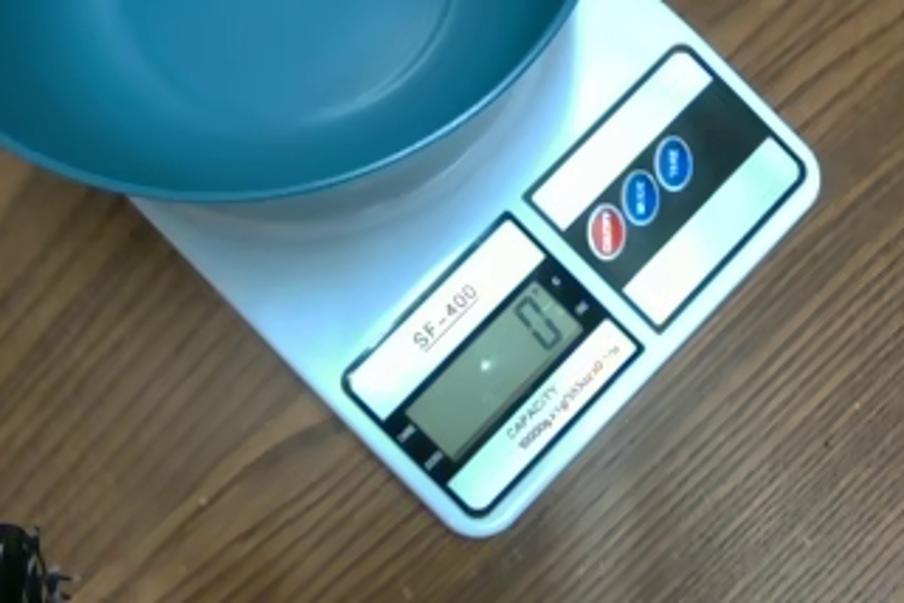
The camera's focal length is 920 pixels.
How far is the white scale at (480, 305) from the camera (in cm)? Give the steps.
Actual size ≈ 14.9 cm
Edge pixels: (306, 378), (677, 21)
Size in the image = √((677 − 306)² + (378 − 21)²) = 515 px
Distance = focal length × actual size ÷ size in the image = 920 × 14.9 ÷ 515 = 26.6 cm
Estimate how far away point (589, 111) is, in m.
0.27
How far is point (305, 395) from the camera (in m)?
0.27
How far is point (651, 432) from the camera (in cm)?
27.2
